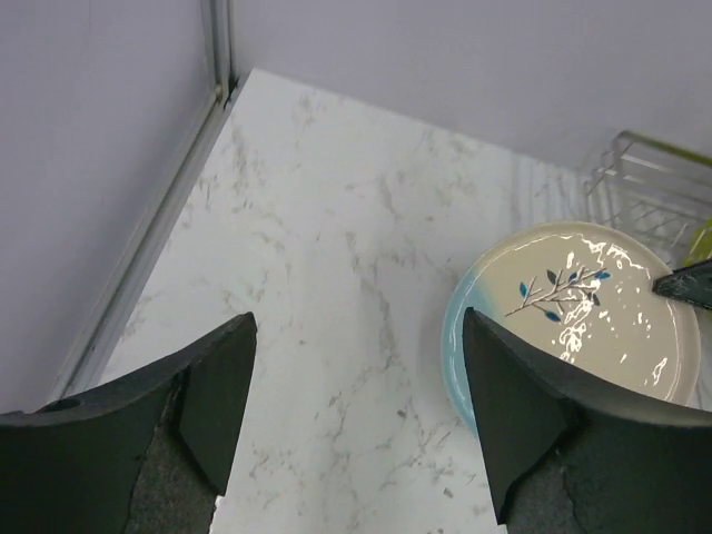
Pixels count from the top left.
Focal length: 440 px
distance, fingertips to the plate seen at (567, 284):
26.8cm
